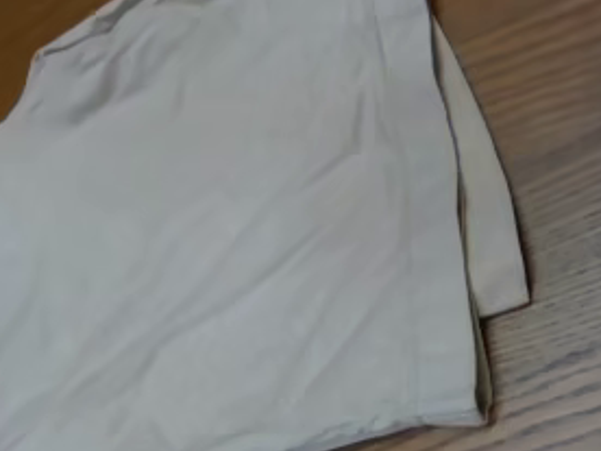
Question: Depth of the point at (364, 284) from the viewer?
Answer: about 34.0 cm

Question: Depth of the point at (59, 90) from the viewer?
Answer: about 46.8 cm

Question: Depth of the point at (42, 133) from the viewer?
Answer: about 47.7 cm

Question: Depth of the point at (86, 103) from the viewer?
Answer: about 46.1 cm

